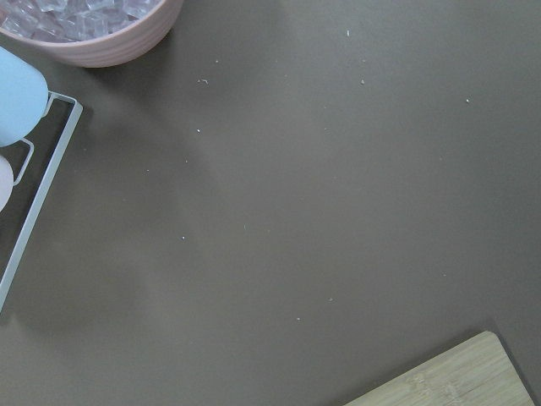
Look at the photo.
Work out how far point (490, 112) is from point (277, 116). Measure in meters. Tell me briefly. Roughly 0.227 metres.
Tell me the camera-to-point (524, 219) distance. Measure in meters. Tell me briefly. The depth is 0.396 metres.
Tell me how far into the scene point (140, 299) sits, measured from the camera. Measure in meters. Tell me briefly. 0.370 metres from the camera.
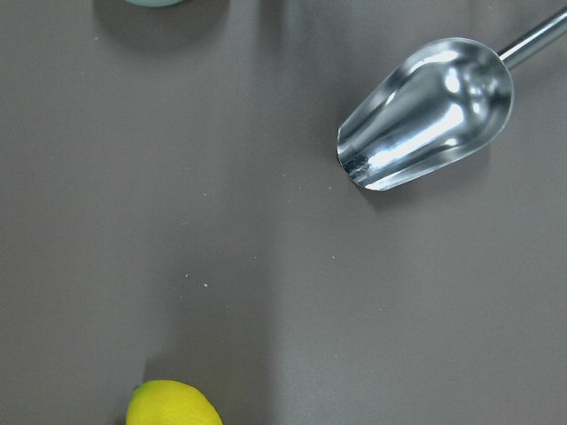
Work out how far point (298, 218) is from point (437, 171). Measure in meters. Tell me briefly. Roughly 0.133 metres.
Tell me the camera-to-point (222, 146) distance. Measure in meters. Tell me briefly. The depth is 0.383 metres.
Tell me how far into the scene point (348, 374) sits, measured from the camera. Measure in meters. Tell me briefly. 0.361 metres from the camera.
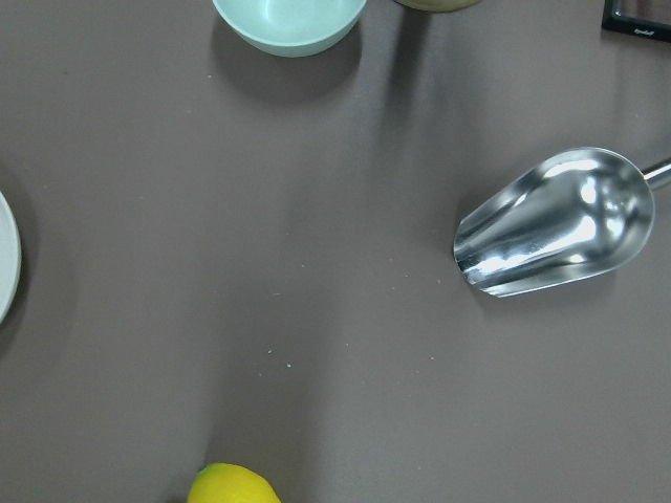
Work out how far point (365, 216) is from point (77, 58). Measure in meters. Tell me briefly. Roughly 0.301 metres.
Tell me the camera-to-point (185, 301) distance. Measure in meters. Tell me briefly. The depth is 0.412 metres.
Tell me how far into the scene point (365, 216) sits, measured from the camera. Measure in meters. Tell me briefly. 0.416 metres from the camera.
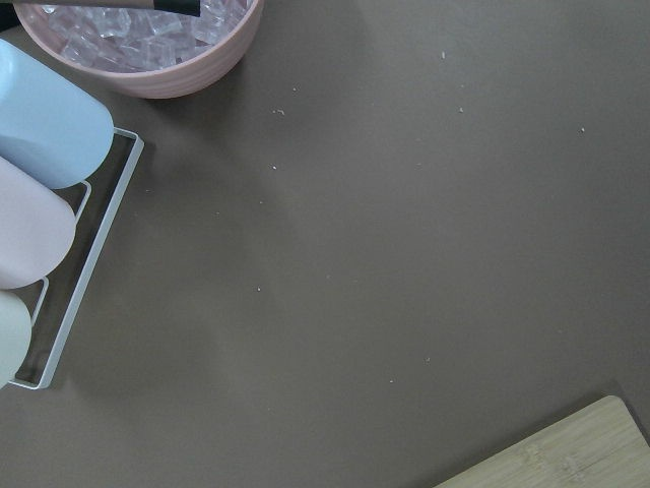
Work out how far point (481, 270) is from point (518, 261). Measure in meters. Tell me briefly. Roughly 0.033 metres.
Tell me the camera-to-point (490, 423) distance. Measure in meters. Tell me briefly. The depth is 0.380 metres.
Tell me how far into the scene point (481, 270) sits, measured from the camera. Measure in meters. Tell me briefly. 0.408 metres from the camera.
